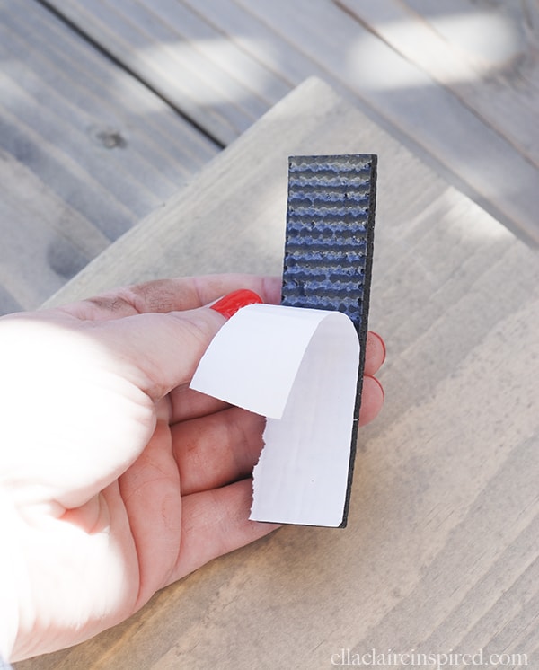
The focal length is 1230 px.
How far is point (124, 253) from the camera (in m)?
0.372
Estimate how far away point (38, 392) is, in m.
0.306
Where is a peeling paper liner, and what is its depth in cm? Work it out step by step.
Pixel: (291, 405)
Edges: (269, 304), (316, 524)
Span in pixels = sqrt((316 - 269)**2 + (524 - 304)**2) = 225 px
Actual span ~ 5.9 cm
Distance = focal length * actual span / span in pixels = 1230 * 5.9 / 225 = 32.3 cm
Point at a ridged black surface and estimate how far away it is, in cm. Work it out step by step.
Pixel: (332, 245)
Edges: (327, 156), (343, 525)
Span in pixels = sqrt((343 - 327)**2 + (525 - 156)**2) = 369 px
Actual span ~ 9.9 cm
Distance = focal length * actual span / span in pixels = 1230 * 9.9 / 369 = 33.0 cm
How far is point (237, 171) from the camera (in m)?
0.381
